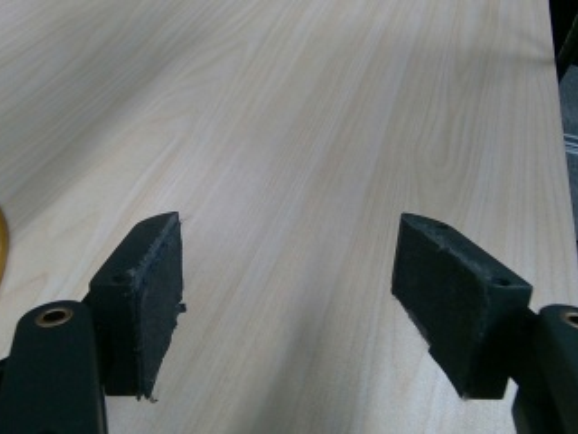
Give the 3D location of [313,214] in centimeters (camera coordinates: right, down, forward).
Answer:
(1.2, -0.1, 21.1)

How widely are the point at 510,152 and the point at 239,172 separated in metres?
0.167

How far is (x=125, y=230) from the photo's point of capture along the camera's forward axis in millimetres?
196

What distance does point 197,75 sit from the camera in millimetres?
290

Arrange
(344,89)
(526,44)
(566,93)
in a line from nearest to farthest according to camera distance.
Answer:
(344,89) < (526,44) < (566,93)

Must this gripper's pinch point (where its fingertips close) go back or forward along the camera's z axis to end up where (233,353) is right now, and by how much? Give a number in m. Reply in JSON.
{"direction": "forward", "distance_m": 0.048}

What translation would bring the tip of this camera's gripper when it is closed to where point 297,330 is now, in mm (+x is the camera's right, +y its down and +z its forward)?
(3, 42, 56)

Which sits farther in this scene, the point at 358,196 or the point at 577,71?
the point at 577,71

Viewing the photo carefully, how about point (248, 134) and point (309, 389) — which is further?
point (248, 134)

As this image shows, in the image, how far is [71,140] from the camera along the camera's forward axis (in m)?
0.237

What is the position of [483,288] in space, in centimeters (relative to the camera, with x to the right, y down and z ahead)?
(3.5, 1.3, 7.4)

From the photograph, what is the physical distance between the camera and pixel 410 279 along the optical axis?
0.320 feet

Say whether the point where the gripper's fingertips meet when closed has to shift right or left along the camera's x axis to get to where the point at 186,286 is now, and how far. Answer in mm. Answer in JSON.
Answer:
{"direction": "left", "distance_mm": 48}

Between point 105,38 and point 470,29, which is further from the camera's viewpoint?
point 470,29

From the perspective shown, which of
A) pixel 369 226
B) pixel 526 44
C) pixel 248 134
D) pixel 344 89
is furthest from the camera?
pixel 526 44

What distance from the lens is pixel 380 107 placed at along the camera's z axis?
0.904 ft

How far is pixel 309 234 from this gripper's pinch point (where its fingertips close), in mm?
90

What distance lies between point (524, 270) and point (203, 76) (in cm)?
23.9

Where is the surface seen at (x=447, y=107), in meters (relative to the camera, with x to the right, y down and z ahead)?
(0.108, -0.076, 0.280)

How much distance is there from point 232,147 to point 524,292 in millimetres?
193

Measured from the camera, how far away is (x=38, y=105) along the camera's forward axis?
25.7cm

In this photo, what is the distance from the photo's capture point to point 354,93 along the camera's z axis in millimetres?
286

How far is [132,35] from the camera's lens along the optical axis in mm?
324

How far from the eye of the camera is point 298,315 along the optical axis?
174 mm

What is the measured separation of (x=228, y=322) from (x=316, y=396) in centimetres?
4.7

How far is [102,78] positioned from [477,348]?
30.0 centimetres

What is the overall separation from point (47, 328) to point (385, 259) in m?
0.160
